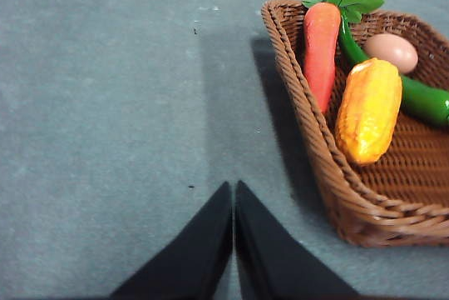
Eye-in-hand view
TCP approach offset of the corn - 6.2 inches
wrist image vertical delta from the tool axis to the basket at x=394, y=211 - 2.1 inches down
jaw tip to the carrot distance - 10.6 inches
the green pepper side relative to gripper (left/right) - Right
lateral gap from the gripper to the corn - 3.9 inches to the right
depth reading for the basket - 7.8 inches
